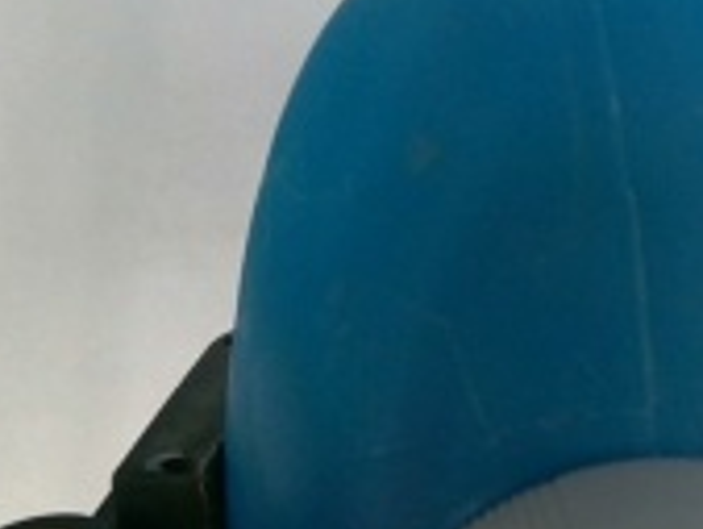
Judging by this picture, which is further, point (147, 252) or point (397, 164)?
point (147, 252)

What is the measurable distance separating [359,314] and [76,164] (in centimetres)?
17.8

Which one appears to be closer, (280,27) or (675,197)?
(675,197)

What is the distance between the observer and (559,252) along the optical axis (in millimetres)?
72

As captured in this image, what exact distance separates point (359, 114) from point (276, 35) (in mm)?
154

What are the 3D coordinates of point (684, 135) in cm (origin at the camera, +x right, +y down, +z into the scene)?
(2.8, -1.1, 7.4)

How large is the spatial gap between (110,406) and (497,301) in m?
0.19

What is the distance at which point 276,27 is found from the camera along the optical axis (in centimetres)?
22.6

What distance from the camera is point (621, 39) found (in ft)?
0.26

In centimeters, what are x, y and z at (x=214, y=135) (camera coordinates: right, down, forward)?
(-3.3, -3.1, 23.2)

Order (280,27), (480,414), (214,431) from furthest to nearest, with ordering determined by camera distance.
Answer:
1. (280,27)
2. (214,431)
3. (480,414)

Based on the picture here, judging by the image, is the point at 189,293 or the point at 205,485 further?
the point at 189,293

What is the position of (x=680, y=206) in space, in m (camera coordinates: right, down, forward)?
(0.027, -0.005, 0.072)

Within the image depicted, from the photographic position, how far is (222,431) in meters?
0.09

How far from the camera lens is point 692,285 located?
0.229 feet

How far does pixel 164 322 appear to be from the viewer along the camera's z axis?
240mm

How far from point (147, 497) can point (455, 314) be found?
33mm

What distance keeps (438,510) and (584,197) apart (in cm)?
2.8

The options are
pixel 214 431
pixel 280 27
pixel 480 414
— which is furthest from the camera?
pixel 280 27

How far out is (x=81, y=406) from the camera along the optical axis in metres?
0.24

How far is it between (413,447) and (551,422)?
0.035ft

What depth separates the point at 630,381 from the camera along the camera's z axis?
68 mm

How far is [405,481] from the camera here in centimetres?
6.9
